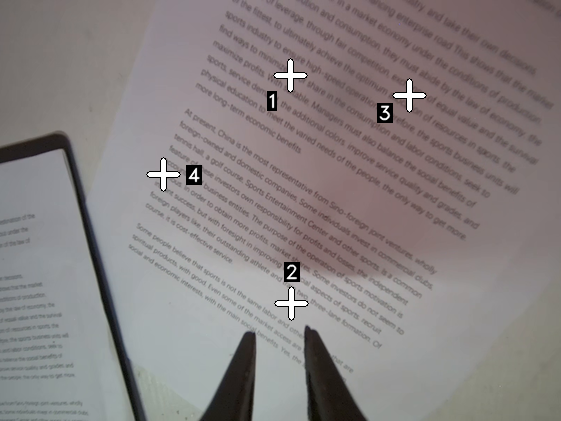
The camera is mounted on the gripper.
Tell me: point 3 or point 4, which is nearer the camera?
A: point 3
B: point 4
A
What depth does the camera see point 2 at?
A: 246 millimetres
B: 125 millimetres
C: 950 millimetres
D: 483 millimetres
B
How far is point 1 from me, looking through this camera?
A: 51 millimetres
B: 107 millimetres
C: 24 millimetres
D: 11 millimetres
B
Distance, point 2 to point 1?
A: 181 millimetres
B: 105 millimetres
B
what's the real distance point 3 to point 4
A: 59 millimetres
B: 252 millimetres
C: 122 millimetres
C
